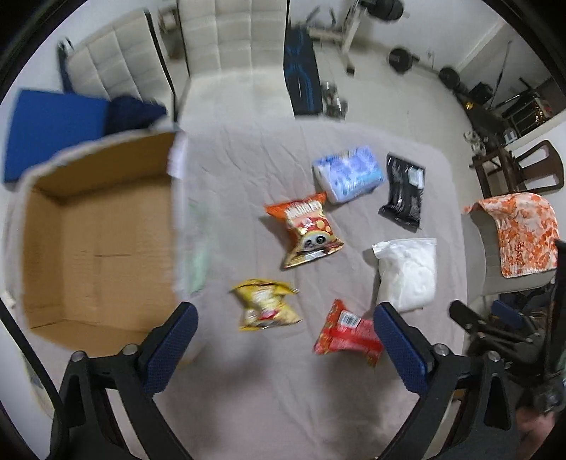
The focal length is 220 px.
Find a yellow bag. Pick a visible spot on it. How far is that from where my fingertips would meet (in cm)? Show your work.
Where the fingertips would meet: at (283, 296), depth ~ 13.1 cm
Yellow bag: at (265, 308), depth ~ 28.6 cm
Ahead = object depth - fingertip depth = 28.6 - 13.1 = 15.5 cm
Right of the fingertips ~ -2.5 cm
Down from the fingertips ~ 5.9 cm
Straight-line distance = sqrt(ahead**2 + right**2 + down**2) = sqrt(15.5**2 + (-2.5)**2 + 5.9**2) = 16.8 cm
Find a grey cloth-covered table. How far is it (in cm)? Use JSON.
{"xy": [248, 407], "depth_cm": 25.0}
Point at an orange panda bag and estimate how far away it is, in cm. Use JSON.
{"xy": [306, 230], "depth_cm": 29.0}
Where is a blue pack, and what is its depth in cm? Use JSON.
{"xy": [348, 173], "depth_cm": 32.0}
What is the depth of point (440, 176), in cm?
37.7
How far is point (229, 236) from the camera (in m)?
0.303
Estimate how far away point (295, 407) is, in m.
0.257
